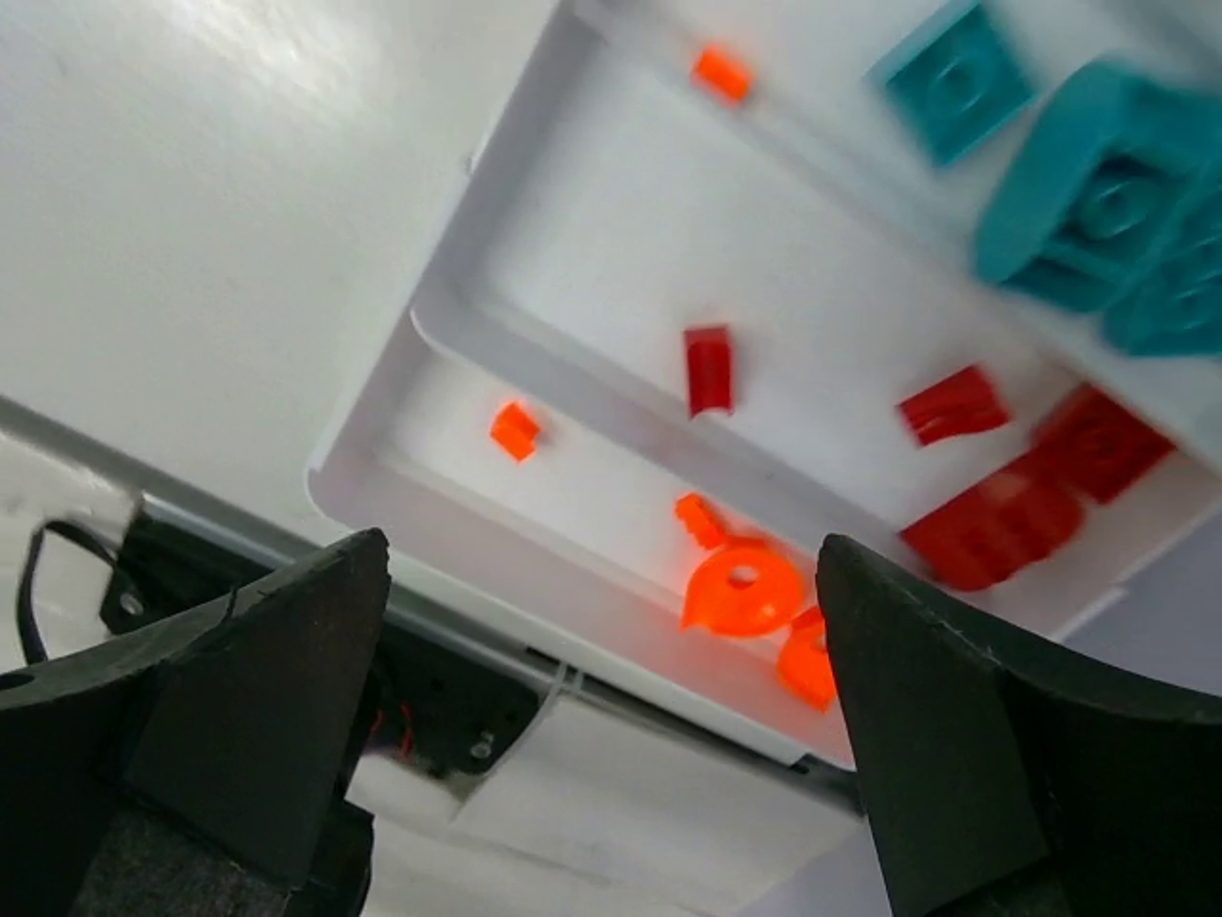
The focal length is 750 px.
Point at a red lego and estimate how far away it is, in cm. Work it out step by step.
Position in the image: (711, 352)
Edges: (707, 327), (713, 407)
Size in pixels = sqrt((713 - 707)^2 + (407 - 327)^2) = 80 px
Physical size ≈ 2.8 cm
Depth = focal length * physical size / size in pixels = 750 * 2.8 / 80 = 26.2 cm
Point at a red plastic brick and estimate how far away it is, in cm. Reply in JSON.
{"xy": [1093, 444], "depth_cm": 25.7}
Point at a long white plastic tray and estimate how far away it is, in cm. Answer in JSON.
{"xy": [631, 214], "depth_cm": 24.2}
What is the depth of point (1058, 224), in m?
0.200
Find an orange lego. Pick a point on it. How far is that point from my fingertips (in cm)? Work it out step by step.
Where the fingertips would meet: at (599, 548), depth ≈ 14.9 cm
Orange lego: at (516, 430), depth ≈ 27.7 cm
Ahead = object depth - fingertip depth = 27.7 - 14.9 = 12.8 cm
Right of the fingertips ≈ -3.5 cm
Down from the fingertips ≈ -2.7 cm
Straight-line distance = sqrt(ahead^2 + right^2 + down^2) = sqrt(12.8^2 + (-3.5)^2 + (-2.7)^2) = 13.5 cm
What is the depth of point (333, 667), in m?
0.122
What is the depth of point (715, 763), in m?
0.384
